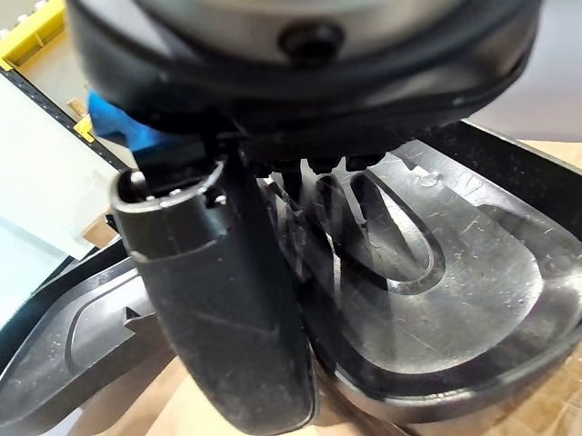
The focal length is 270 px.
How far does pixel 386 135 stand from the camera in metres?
0.068

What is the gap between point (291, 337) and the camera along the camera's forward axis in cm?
8.0

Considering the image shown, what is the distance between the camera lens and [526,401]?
0.103m

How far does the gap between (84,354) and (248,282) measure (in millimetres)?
213

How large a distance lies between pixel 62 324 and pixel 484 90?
31.7 centimetres

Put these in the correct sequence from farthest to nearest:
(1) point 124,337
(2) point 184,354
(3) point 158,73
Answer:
(1) point 124,337, (2) point 184,354, (3) point 158,73

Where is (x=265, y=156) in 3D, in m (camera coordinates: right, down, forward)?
(-0.006, -0.019, 0.073)

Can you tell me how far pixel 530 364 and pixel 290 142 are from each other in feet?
0.333

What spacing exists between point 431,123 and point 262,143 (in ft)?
0.128

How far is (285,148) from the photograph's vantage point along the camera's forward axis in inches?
2.78

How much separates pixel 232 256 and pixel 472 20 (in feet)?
0.208

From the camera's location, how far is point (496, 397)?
8.6cm

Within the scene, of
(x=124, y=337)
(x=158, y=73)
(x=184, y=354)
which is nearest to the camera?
(x=158, y=73)

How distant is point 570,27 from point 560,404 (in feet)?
0.524

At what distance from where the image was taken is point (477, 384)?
85 millimetres

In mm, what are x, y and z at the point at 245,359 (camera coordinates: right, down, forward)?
(-12, 38, 78)

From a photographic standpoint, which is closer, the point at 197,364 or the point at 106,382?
the point at 197,364

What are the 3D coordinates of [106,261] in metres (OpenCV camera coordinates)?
(-0.175, 0.033, 0.266)

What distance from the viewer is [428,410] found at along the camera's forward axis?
0.279 ft

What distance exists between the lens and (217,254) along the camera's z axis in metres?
0.065

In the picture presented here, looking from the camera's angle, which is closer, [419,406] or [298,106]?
[298,106]

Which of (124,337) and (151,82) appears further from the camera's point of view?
(124,337)

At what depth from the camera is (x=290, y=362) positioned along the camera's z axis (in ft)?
0.267
